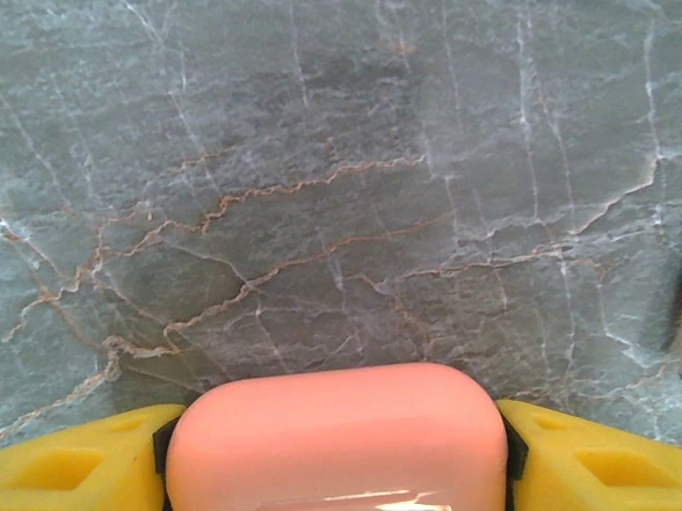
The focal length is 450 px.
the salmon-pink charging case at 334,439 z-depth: 2.8 in
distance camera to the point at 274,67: 2.9 in
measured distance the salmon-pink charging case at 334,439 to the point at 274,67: 2.4 in
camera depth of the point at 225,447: 2.8 in
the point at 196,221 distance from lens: 3.2 in
